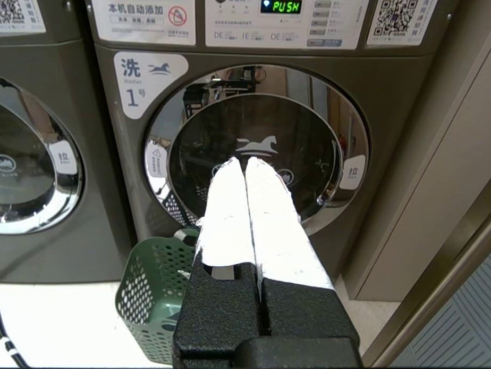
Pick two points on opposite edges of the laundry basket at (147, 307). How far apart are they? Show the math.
Real span ≈ 29.7 cm
Opposite edges: (139, 346), (163, 237)
Span in pixels = √((163 - 139)² + (346 - 237)²) = 112 px
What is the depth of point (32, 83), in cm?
72.9
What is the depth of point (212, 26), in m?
0.613
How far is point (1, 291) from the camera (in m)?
1.212
